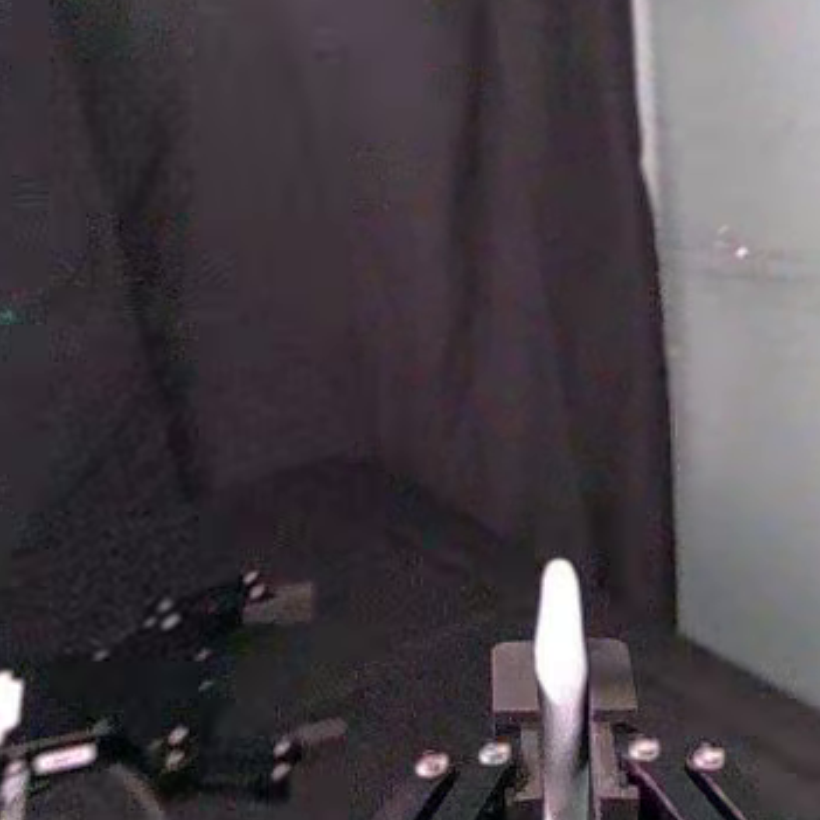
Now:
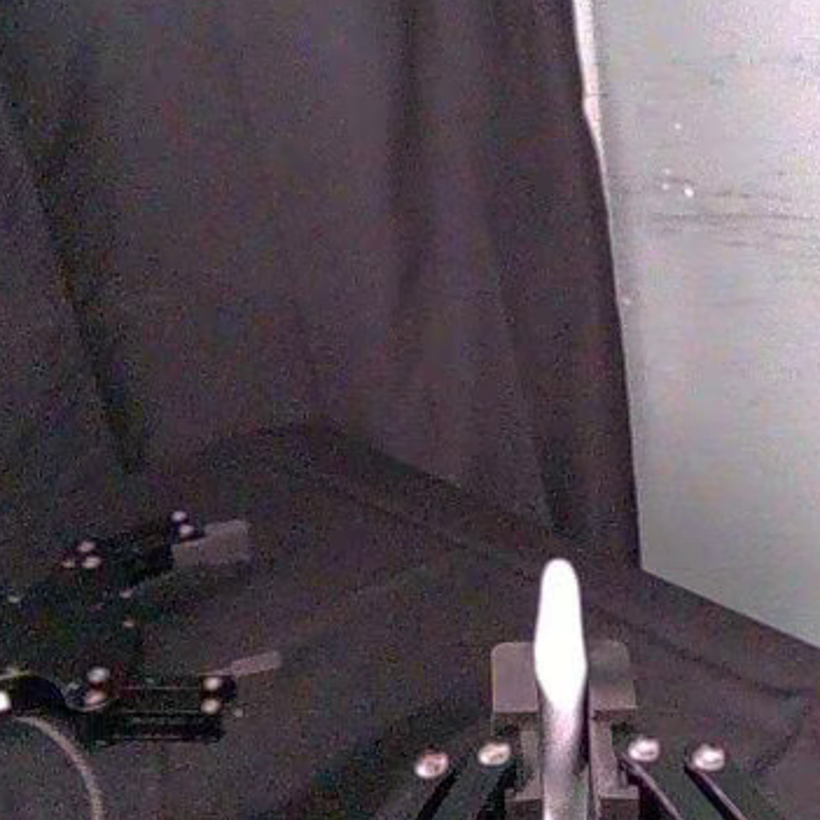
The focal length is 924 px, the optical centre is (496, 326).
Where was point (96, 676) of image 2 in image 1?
[177, 736]
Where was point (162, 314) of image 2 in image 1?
[225, 349]
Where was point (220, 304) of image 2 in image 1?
[281, 341]
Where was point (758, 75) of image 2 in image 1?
[815, 144]
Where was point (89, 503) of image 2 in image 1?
[154, 532]
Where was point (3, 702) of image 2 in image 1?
[90, 754]
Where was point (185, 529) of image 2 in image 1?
[256, 590]
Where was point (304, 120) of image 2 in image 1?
[370, 167]
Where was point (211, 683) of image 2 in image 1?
[281, 747]
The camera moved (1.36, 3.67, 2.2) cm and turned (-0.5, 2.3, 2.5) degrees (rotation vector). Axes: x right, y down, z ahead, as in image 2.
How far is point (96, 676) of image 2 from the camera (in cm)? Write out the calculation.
Match in image 1: (177, 736)
Lens distortion: small
With the camera's turn undone = (177, 736) rotated by (0.5, -2.3, -2.5) degrees = (155, 747)
Shift in y = 747 - 676 = 71 px
Pixels from centre = 747 - 326 = 421 px
Depth = (focal length · move down - pixels from centre · move ahead) / shift = (924 · 3.67 - 421 · 2.2) / 71 = (3391.08 - 926.2) / 71 = 2464.88 / 71 = 34.7 cm
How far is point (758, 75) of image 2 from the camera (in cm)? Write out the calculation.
Match in image 1: (815, 144)
Lens distortion: small
With the camera's turn undone = (815, 144) rotated by (0.5, -2.3, -2.5) degrees = (766, 125)
Shift in y = 125 - 75 = 50 px
Pixels from centre = 125 - 326 = -201 px
Depth = (focal length · move down - pixels from centre · move ahead) / shift = (924 · 3.67 - (-201) · 2.2) / 50 = (3391.08 - (-442.2)) / 50 = 3833.28 / 50 = 76.7 cm
